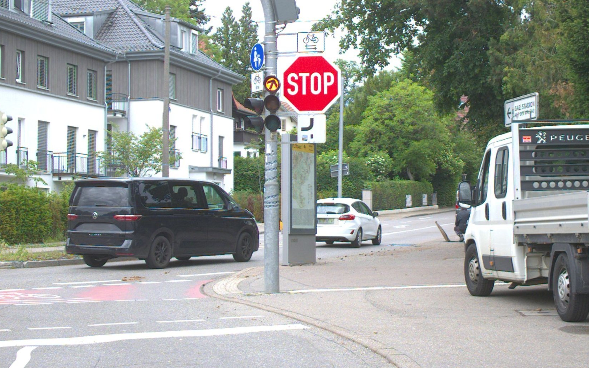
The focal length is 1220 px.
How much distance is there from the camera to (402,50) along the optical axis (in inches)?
1162

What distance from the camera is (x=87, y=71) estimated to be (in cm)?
5987

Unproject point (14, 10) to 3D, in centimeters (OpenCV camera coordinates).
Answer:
(-1199, -740, 5203)

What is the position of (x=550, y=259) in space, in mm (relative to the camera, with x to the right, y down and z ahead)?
(3054, 898, 14612)

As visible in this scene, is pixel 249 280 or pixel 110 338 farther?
pixel 249 280

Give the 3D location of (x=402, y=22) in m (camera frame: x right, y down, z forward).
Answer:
(2.57, -3.81, 29.07)

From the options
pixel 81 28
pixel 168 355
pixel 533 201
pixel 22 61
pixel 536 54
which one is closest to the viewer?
pixel 168 355

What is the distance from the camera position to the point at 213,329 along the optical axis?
42.6 ft

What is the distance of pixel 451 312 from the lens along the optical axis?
14382 millimetres

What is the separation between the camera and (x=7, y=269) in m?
23.7

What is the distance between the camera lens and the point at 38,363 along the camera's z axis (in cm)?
1011

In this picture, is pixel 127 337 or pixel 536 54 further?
pixel 536 54

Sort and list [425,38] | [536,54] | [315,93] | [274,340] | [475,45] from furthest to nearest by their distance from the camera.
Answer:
[425,38]
[475,45]
[536,54]
[315,93]
[274,340]

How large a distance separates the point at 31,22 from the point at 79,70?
594cm

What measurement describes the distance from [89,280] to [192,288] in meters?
2.49

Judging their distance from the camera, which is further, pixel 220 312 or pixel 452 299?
pixel 452 299

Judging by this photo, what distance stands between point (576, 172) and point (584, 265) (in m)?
2.40

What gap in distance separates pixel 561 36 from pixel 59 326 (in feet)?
38.4

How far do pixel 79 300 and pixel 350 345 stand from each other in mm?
6208

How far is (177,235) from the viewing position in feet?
82.8

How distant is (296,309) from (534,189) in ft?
10.7

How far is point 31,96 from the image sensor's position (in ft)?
178

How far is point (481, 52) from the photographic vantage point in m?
27.7
